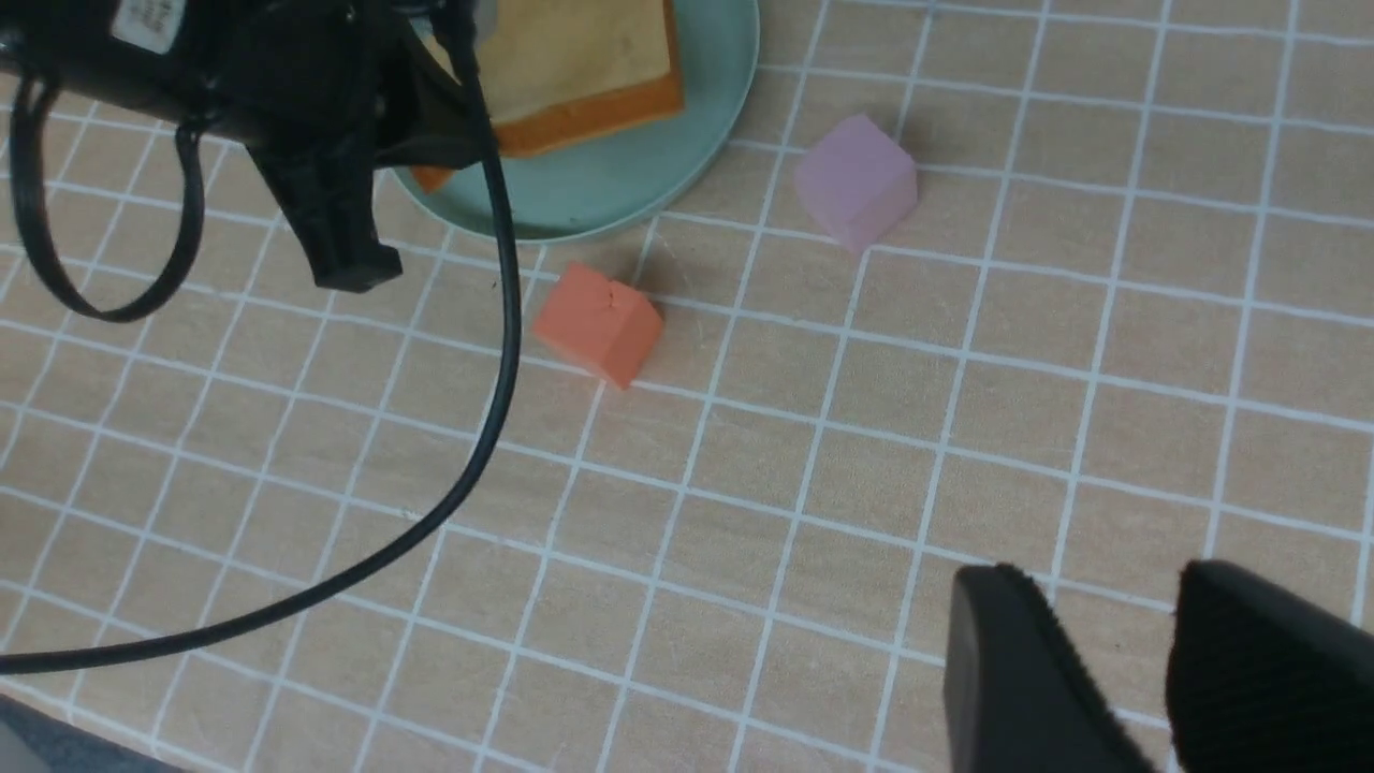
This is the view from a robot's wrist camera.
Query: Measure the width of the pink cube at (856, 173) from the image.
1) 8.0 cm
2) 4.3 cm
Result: 2) 4.3 cm
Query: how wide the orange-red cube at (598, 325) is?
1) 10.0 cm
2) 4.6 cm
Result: 2) 4.6 cm
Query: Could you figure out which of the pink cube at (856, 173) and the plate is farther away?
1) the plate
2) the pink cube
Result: 1) the plate
